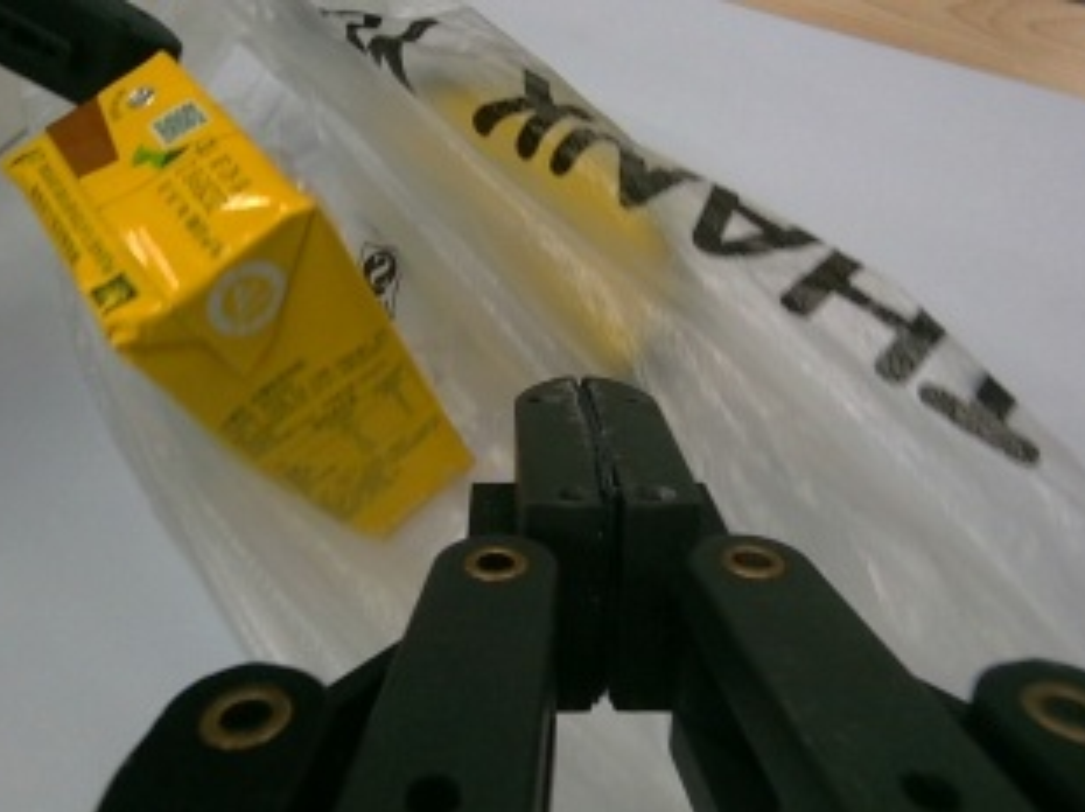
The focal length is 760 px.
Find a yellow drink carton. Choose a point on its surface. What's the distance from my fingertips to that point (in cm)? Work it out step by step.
Where the fingertips would meet: at (593, 478), depth ≈ 11.2 cm
Yellow drink carton: at (229, 295), depth ≈ 12.7 cm
Ahead = object depth − fingertip depth = 12.7 − 11.2 = 1.5 cm
Right of the fingertips ≈ -6.0 cm
Down from the fingertips ≈ -2.9 cm
Straight-line distance = √(ahead² + right² + down²) = √(1.5² + (-6.0)² + (-2.9)²) = 6.8 cm
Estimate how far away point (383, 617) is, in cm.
20.1
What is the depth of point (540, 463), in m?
0.090
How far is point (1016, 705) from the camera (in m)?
0.057
